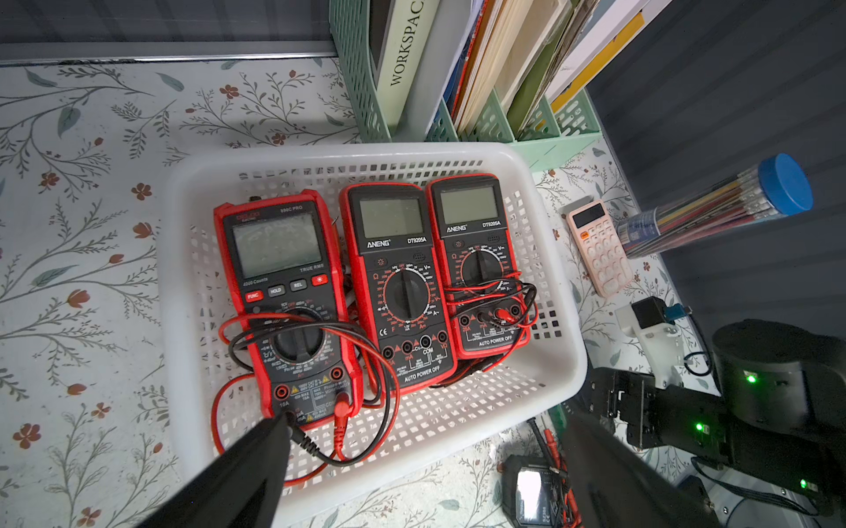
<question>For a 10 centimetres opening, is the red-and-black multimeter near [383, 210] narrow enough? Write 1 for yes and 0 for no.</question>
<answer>1</answer>
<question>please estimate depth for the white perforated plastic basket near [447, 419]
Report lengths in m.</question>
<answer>About 0.270 metres.</answer>
